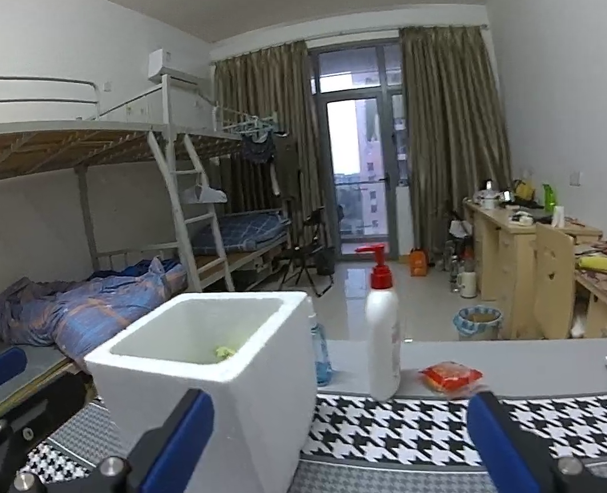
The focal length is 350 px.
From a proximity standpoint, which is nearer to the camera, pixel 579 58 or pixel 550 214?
pixel 579 58

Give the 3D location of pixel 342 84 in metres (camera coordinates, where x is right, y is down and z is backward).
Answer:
(0.388, -1.838, -3.622)

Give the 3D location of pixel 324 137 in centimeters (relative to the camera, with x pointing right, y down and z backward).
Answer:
(20.4, -120.5, -371.6)

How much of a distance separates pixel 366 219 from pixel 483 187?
132.2 centimetres

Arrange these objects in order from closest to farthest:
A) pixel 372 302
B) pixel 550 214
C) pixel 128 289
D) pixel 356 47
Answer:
1. pixel 372 302
2. pixel 128 289
3. pixel 550 214
4. pixel 356 47

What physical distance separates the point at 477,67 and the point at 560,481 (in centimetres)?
387.4

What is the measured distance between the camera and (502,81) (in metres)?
2.82

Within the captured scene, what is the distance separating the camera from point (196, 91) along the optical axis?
3581mm

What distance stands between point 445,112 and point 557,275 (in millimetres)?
2803

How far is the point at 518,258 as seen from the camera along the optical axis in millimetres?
1443

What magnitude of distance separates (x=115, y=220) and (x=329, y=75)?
2689 mm

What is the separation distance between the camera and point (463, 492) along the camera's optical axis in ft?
0.73

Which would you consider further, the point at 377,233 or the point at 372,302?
the point at 377,233

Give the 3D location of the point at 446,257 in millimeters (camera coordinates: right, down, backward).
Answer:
(1323, 80, -3063)

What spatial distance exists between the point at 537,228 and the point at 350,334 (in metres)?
1.37

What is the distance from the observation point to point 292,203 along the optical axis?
12.316 ft

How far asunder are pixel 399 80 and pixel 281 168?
159.7cm

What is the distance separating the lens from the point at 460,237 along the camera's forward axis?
2.73 m

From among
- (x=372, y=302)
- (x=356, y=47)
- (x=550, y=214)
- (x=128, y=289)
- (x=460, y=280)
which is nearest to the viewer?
(x=372, y=302)

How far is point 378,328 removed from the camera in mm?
365

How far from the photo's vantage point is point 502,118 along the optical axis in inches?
116.98

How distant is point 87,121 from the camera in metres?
1.31

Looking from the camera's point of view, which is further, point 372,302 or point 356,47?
point 356,47
